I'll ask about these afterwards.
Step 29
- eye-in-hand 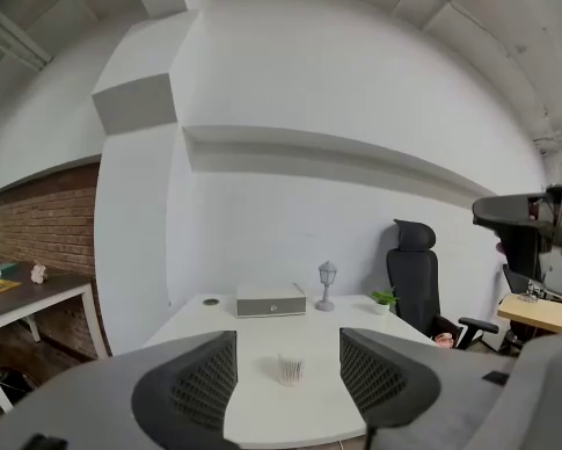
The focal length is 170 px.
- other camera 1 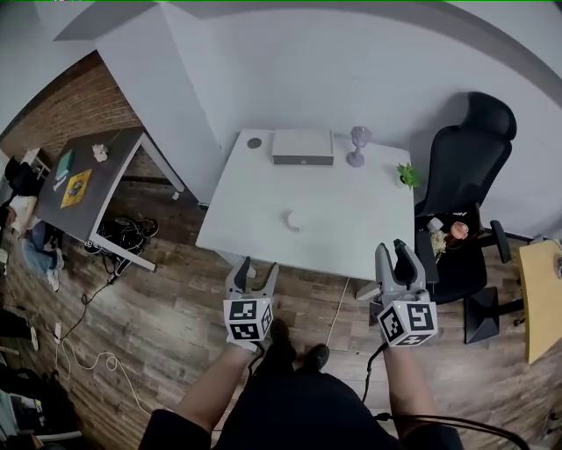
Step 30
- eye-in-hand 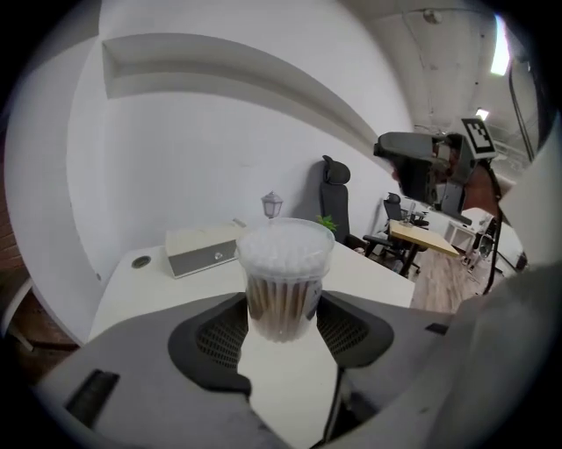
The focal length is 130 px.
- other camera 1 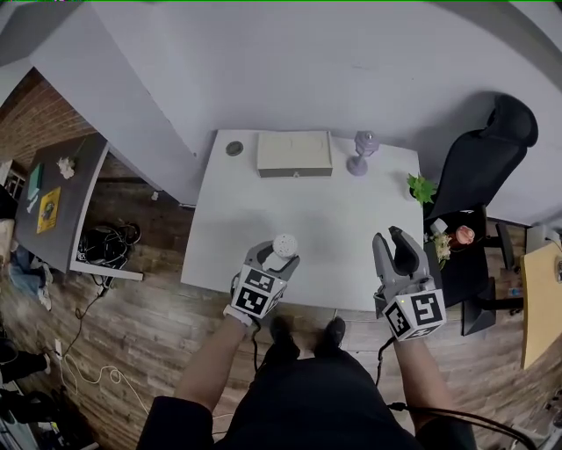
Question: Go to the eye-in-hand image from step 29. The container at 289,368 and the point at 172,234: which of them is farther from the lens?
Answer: Probably the point at 172,234.

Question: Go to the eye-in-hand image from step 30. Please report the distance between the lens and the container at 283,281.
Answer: The depth is 2.5 inches.

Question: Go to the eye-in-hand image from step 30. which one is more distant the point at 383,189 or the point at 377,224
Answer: The point at 377,224 is further away.

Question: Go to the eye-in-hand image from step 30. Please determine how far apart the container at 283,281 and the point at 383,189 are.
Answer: Roughly 94.8 inches in a straight line.

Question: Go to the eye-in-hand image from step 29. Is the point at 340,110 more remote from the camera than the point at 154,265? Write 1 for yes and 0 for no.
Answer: 1

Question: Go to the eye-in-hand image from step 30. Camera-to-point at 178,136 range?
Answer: The depth is 14.3 inches.

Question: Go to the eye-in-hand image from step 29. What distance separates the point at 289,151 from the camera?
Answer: Estimated at 34.0 inches.

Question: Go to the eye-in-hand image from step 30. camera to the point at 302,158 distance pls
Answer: I'd estimate 28.4 inches.

